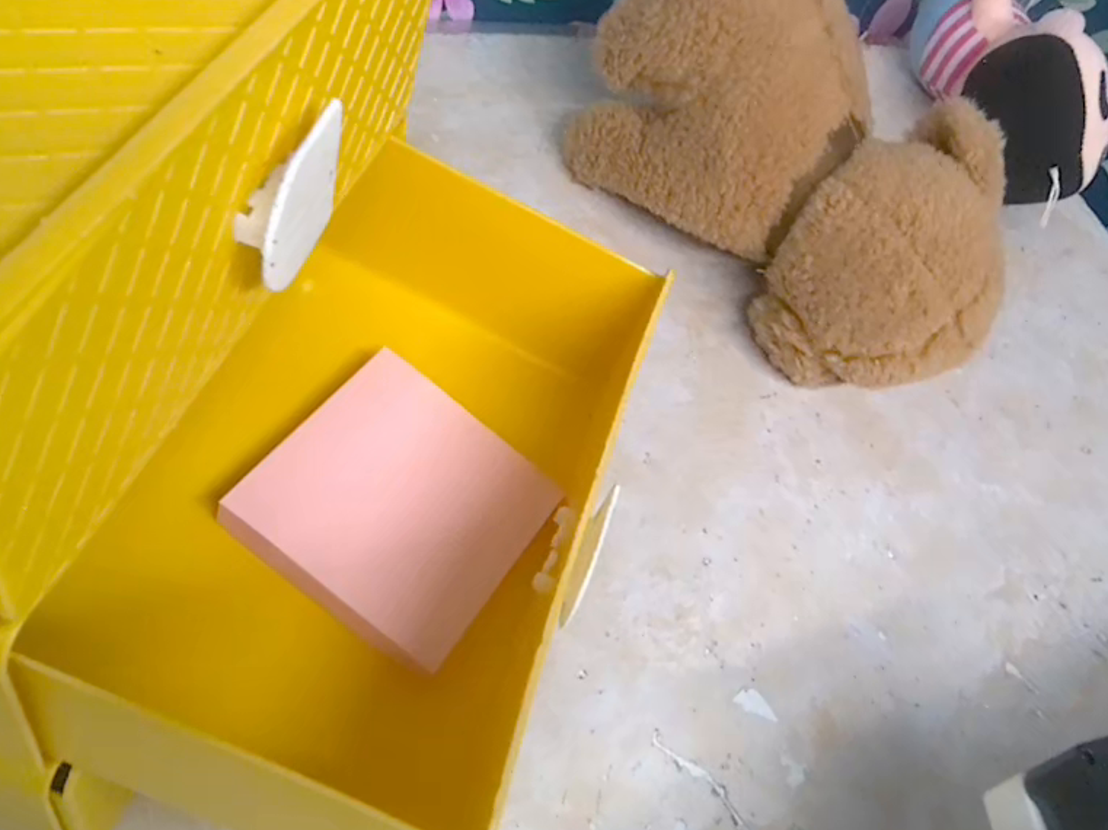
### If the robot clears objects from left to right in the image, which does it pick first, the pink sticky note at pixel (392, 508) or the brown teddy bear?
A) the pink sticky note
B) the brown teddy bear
A

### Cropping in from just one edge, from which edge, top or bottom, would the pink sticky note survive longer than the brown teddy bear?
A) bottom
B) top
B

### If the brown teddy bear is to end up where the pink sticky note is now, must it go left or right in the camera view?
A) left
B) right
A

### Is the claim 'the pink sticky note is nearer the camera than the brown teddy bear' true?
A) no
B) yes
B

